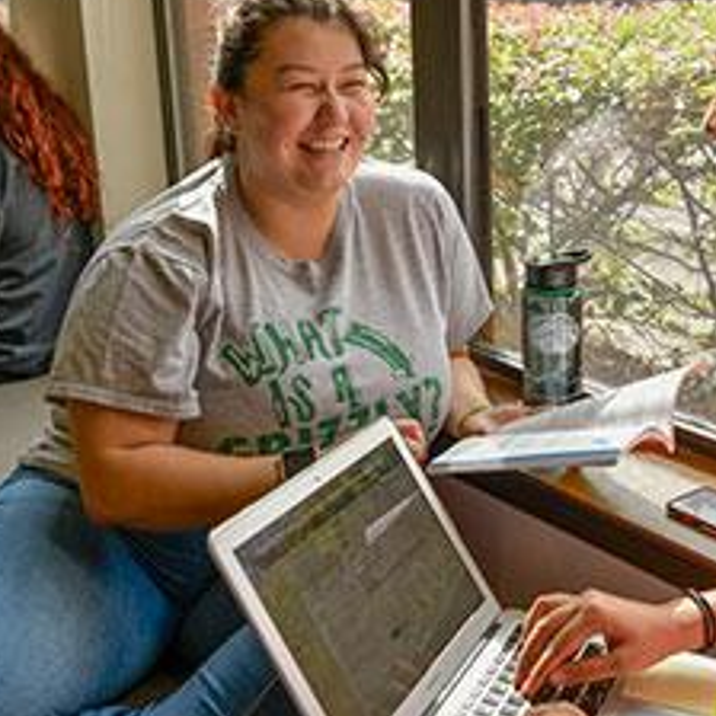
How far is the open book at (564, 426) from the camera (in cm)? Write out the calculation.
Opposite edges: (428, 468), (682, 389)
Real size ≈ 28.4 cm
Size in the image = √((682 − 428)² + (468 − 389)²) = 266 px
Focal length ≈ 1200 px
Distance = focal length × real size ÷ size in the image = 1200 × 28.4 ÷ 266 = 128.1 cm
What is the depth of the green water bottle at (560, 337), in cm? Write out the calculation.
Opposite edges: (557, 253), (548, 406)
Real size ≈ 19.8 cm
Size in the image = √((557 − 548)² + (406 − 253)²) = 153 px
Distance = focal length × real size ÷ size in the image = 1200 × 19.8 ÷ 153 = 155.3 cm
